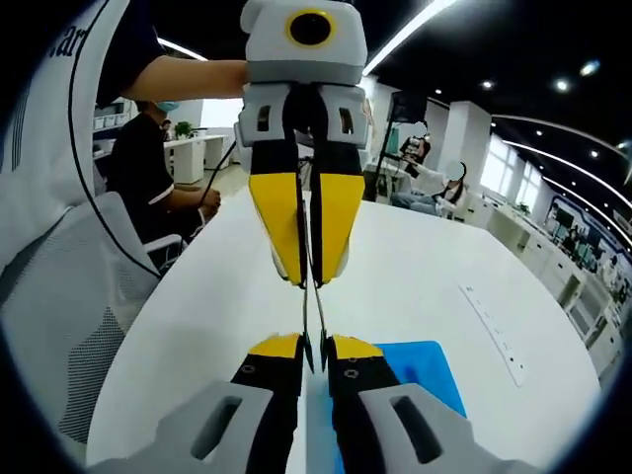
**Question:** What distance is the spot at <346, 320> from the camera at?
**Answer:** It's roughly 10.6 inches from the lens.

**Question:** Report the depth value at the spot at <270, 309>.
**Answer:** I'd estimate 10.4 inches.

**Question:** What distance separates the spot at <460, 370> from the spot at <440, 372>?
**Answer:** Roughly 3.5 inches in a straight line.

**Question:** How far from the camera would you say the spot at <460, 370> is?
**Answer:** Roughly 7.8 inches.

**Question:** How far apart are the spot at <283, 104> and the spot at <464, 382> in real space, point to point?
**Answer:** About 14.1 inches, straight-line.

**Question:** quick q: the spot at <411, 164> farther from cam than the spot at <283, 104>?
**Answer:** yes

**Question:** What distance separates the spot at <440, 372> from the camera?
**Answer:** I'd say 6.3 inches.

